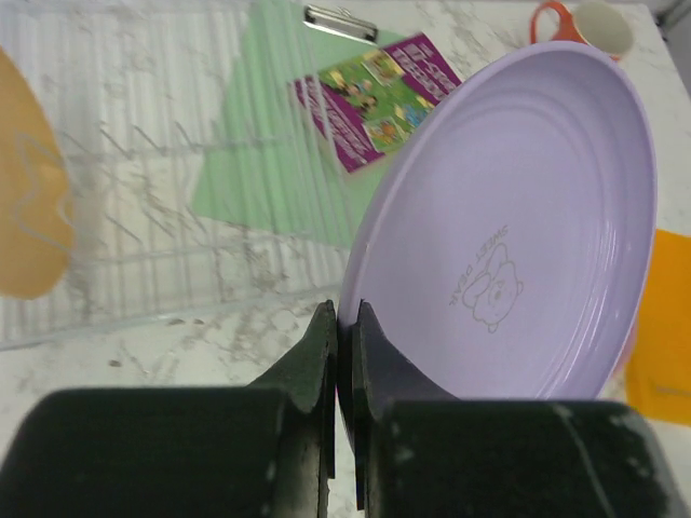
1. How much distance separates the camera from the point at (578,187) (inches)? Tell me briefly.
The point at (578,187) appears at a camera distance of 7.9in.
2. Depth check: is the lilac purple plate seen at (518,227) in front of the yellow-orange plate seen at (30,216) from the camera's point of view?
Yes
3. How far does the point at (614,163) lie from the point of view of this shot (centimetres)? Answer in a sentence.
From the viewpoint of this photo, the point at (614,163) is 19.8cm away.
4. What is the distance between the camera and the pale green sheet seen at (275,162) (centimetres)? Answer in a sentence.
The pale green sheet seen at (275,162) lies at roughly 46.6cm from the camera.
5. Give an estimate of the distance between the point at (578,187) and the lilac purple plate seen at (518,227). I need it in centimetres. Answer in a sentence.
Measured point to point, the point at (578,187) and the lilac purple plate seen at (518,227) are 3.9cm apart.
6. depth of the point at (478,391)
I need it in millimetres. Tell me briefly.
The point at (478,391) is at a depth of 194mm.
